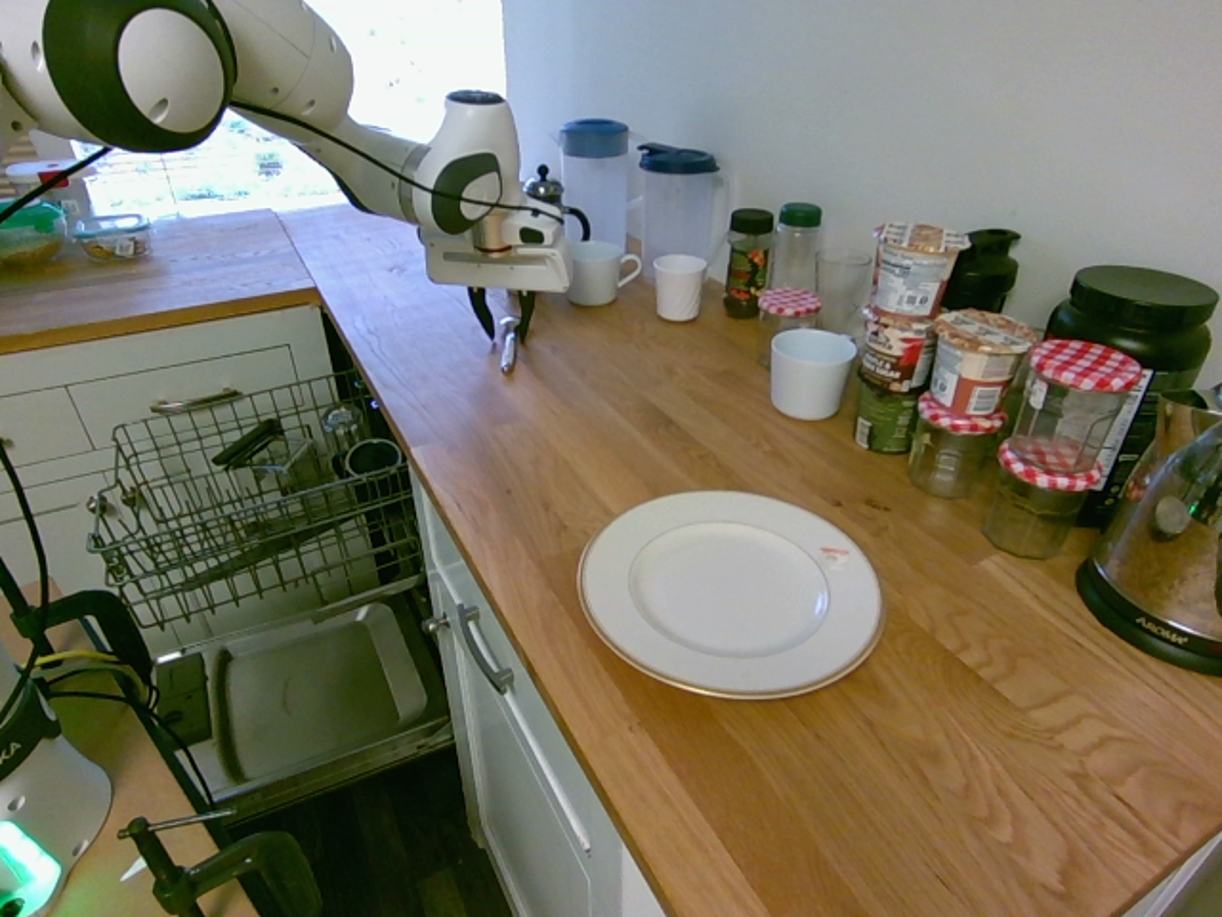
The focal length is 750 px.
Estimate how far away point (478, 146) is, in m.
0.838
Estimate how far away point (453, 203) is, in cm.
81.7
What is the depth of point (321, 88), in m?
0.616
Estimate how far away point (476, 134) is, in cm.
83.4
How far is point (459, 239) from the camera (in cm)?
97.7
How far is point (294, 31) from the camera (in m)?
0.581
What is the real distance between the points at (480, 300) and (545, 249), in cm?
14.5
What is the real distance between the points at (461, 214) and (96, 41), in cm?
42.4
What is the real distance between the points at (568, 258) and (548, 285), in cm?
4.6
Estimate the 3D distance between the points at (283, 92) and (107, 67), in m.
0.180
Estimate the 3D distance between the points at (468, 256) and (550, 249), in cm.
12.0
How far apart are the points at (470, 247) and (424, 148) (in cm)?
17.5
